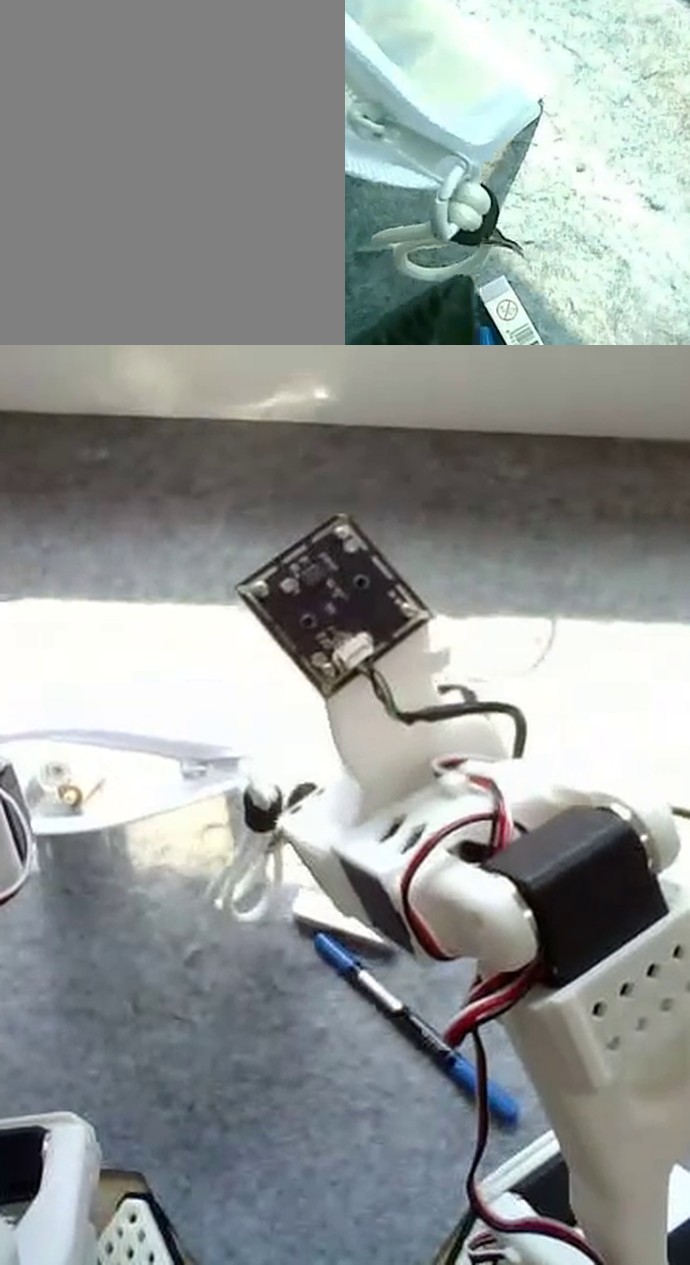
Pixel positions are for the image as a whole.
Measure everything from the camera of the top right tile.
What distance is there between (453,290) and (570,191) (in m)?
0.21

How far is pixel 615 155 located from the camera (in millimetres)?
333

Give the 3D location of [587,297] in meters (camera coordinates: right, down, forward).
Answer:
(0.035, 0.064, 0.310)

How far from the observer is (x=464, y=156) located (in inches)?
6.66

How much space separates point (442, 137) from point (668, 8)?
243mm

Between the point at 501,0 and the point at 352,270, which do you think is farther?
the point at 501,0

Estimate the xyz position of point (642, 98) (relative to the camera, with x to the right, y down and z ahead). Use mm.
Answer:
(70, -41, 345)

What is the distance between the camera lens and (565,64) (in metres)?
0.35

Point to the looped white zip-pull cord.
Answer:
(423, 247)

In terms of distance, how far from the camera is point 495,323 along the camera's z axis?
290mm

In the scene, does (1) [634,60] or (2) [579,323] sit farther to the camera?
(1) [634,60]

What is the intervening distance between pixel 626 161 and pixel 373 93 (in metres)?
0.20

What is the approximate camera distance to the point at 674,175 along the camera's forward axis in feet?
1.09

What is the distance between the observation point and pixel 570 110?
339 mm

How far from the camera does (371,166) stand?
6.25 inches

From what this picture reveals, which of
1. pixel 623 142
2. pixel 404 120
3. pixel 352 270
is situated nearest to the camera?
pixel 404 120

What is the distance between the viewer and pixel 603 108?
341 millimetres

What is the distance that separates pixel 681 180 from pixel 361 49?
22.3cm
